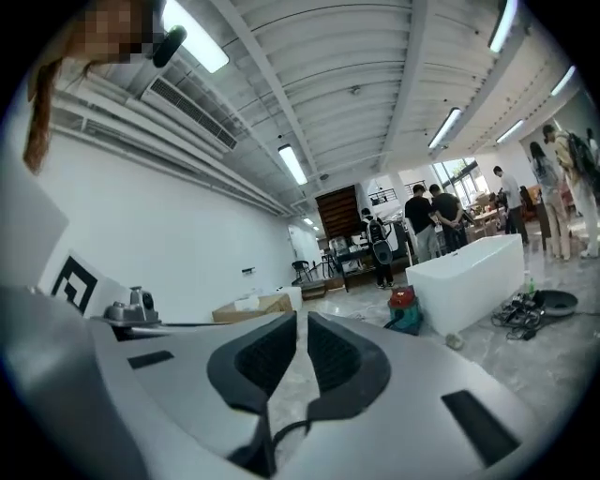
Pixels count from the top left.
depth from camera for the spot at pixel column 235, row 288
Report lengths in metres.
2.07
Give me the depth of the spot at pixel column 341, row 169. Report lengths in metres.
3.29
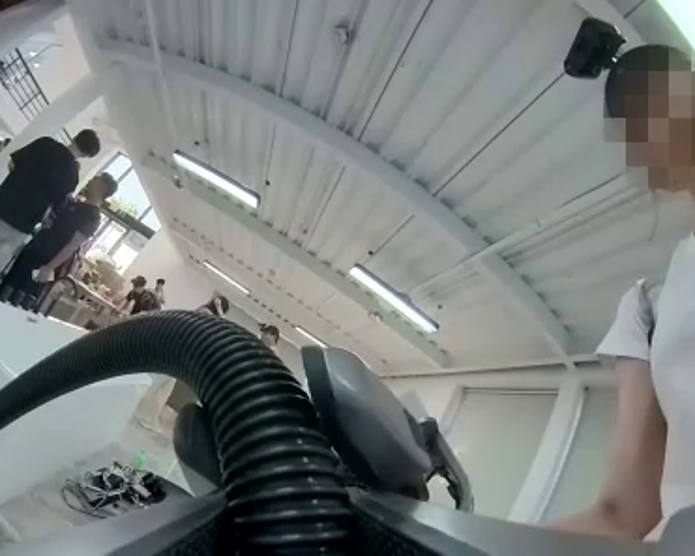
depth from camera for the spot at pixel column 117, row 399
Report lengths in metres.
1.14
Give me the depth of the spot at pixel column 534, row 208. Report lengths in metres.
1.95
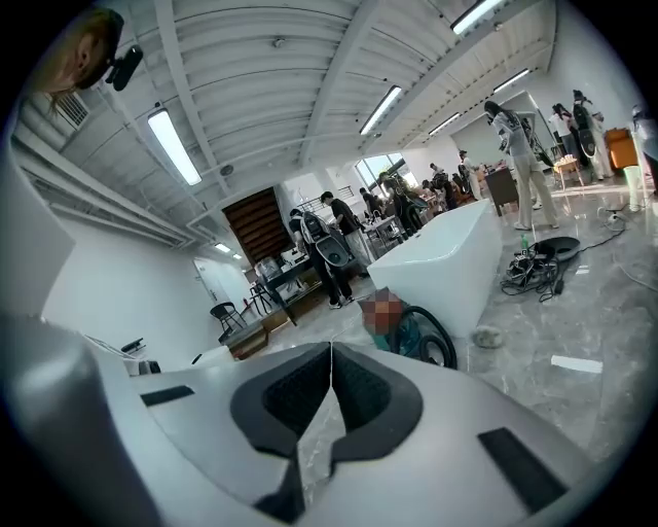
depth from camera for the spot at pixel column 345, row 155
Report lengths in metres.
3.54
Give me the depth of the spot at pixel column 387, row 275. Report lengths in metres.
1.13
